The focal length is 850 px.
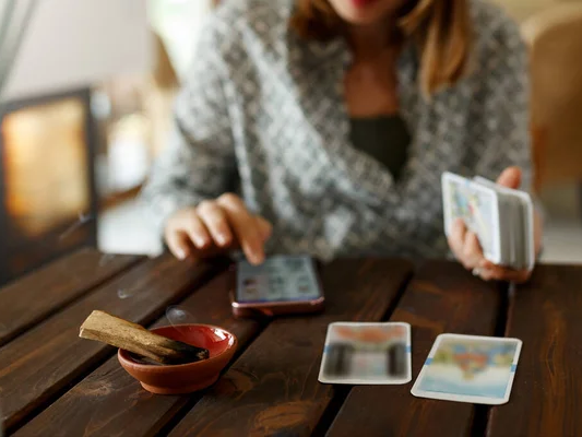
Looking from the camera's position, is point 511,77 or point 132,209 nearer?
point 511,77

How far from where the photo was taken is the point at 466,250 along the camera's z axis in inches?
43.8

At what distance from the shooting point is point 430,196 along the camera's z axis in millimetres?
1485

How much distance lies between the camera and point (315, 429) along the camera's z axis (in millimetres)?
728

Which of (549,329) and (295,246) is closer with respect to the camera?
(549,329)

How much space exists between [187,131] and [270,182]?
176 mm

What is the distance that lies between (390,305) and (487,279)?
15 centimetres

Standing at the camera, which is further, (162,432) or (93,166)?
(93,166)

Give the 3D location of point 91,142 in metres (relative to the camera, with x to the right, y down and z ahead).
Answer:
(-0.68, -0.26, 2.89)

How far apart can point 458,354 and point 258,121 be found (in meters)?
0.76

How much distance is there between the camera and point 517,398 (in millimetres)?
769

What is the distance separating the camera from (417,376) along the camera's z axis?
2.69 ft

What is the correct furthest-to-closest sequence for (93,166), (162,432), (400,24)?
(93,166), (400,24), (162,432)

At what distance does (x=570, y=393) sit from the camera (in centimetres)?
77

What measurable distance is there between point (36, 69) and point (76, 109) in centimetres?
197

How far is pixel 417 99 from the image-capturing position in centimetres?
151

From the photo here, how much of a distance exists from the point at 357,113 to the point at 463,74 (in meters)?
0.20

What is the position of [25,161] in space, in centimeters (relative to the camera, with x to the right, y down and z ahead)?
(-82, -18, 260)

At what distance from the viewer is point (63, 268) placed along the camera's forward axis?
1.22m

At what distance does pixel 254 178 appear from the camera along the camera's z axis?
60.4 inches

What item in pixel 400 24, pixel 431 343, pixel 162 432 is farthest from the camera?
pixel 400 24

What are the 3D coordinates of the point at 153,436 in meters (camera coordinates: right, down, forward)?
(-0.12, 0.19, 0.72)

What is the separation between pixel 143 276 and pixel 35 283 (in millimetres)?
147
